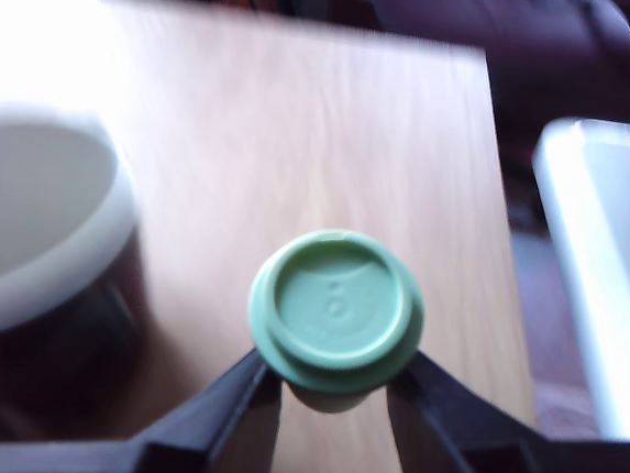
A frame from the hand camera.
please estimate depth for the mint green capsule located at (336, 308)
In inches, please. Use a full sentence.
The distance from the camera to the mint green capsule located at (336, 308) is 3.9 inches.
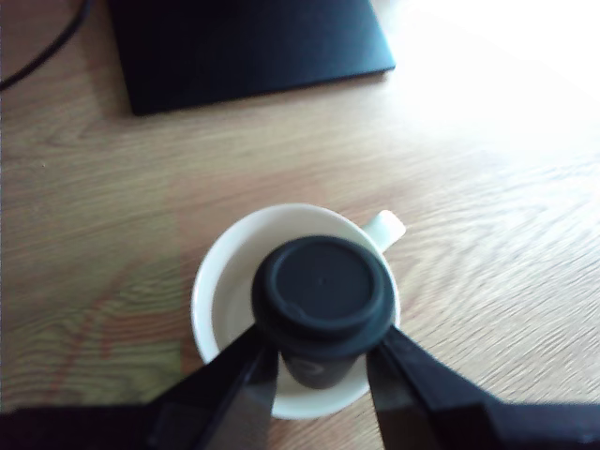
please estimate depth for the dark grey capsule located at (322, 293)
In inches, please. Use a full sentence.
The distance from the camera to the dark grey capsule located at (322, 293) is 4.0 inches.
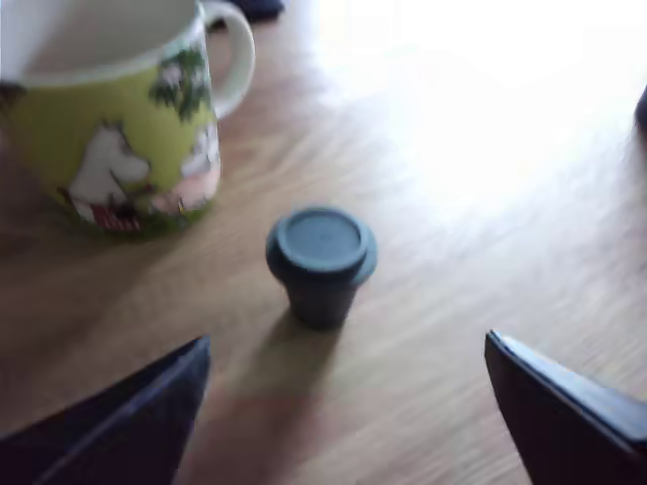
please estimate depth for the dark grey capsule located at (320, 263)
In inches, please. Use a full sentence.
The distance from the camera to the dark grey capsule located at (320, 263) is 5.4 inches.
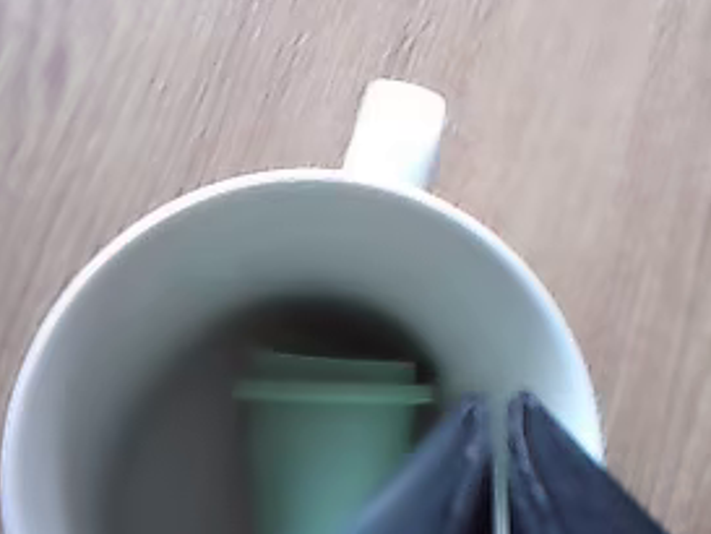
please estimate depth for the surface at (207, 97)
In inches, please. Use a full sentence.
The distance from the camera to the surface at (207, 97) is 10.3 inches.
